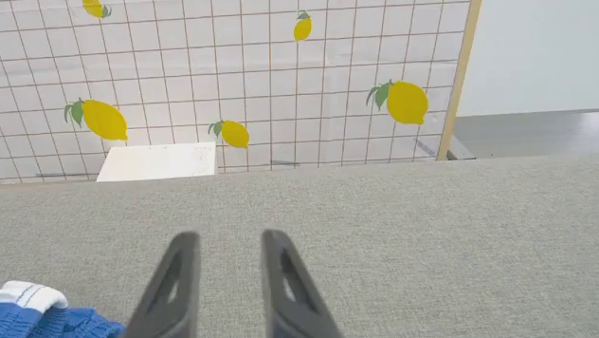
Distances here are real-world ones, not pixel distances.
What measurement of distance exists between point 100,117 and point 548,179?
75.8 cm

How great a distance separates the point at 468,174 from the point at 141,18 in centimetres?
61.7

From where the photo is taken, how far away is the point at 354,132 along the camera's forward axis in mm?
979

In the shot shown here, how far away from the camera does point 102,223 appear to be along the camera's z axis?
0.363m

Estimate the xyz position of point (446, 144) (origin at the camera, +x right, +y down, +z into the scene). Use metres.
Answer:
(0.290, -0.047, 1.022)

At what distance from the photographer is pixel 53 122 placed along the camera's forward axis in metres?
0.873

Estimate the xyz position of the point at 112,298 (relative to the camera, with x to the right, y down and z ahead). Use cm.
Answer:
(-12.3, 8.5, 28.6)

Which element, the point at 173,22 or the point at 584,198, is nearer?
the point at 584,198

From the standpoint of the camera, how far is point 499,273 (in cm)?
32.0

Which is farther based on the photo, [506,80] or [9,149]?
[506,80]

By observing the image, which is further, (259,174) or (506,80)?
(506,80)

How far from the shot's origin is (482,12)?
3.574 feet

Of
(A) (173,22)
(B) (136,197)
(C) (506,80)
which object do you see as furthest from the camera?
(C) (506,80)

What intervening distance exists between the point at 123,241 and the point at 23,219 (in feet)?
0.363

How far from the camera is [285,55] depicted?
0.880m

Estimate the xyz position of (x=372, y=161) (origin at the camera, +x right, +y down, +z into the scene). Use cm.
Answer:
(14.4, -1.4, 101.7)

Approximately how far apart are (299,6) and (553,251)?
622mm

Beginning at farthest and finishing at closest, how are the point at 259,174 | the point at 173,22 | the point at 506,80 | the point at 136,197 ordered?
the point at 506,80 → the point at 173,22 → the point at 259,174 → the point at 136,197

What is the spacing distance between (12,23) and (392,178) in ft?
2.380

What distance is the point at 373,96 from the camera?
3.100 ft

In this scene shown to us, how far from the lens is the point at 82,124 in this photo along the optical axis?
2.903 ft

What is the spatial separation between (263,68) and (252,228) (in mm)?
575

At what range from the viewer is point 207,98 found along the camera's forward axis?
897 millimetres
